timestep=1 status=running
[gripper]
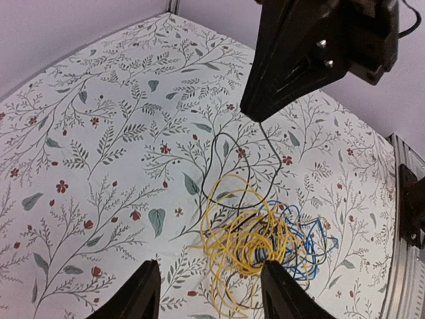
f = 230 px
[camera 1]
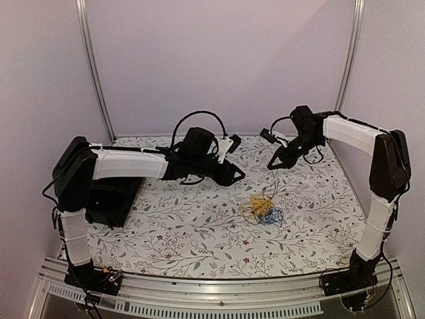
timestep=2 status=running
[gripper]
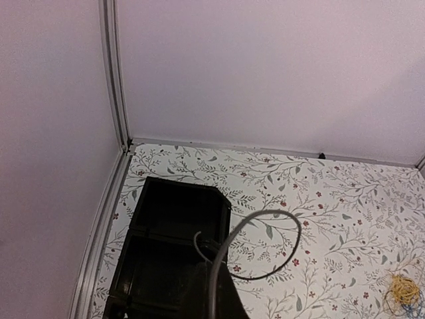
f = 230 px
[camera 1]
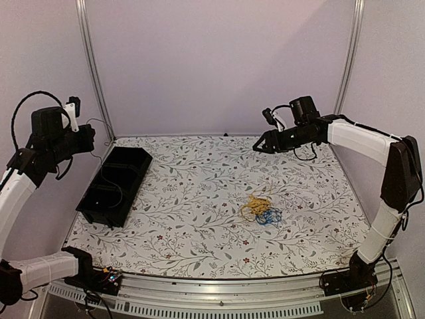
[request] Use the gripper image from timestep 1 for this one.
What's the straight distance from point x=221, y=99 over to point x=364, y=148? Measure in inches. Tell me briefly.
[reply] Estimated: 12.5 in.
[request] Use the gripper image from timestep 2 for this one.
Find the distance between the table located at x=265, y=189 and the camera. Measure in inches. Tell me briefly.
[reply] Looks like 21.7 in.
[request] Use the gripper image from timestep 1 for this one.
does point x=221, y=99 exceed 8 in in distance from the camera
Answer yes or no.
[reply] Yes
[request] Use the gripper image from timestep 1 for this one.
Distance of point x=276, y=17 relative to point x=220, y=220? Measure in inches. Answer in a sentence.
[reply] My estimate is 8.5 in.
